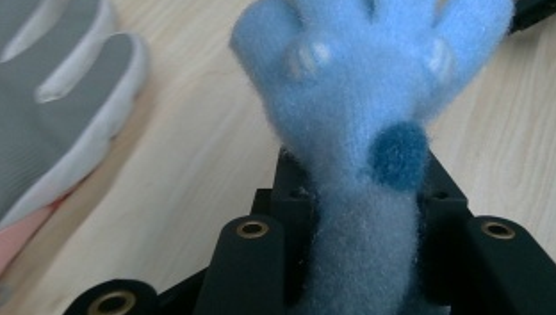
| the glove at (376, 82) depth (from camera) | 0.08 m |
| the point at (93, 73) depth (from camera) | 0.19 m |
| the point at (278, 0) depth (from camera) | 0.11 m |
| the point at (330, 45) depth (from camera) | 0.09 m |
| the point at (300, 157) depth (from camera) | 0.09 m |
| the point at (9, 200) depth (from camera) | 0.16 m |
